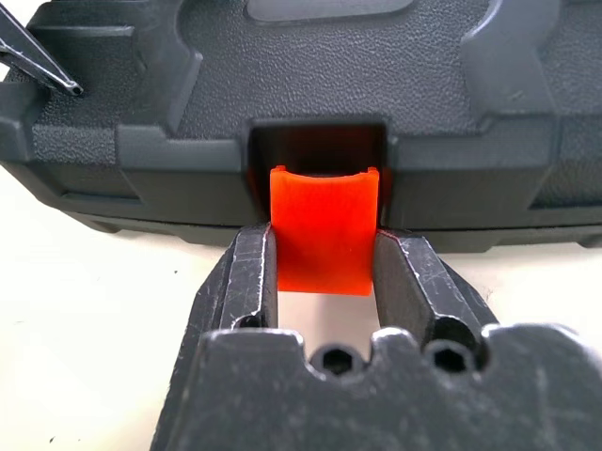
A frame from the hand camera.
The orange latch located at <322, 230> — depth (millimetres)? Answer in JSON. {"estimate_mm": 100}
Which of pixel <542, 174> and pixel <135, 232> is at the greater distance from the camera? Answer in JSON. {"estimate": "pixel <135, 232>"}
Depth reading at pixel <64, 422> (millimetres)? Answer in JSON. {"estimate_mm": 125}
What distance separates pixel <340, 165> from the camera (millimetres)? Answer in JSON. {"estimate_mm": 99}
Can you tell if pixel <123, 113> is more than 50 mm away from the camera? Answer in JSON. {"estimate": true}
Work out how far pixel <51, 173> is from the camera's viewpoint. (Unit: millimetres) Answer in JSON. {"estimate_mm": 119}
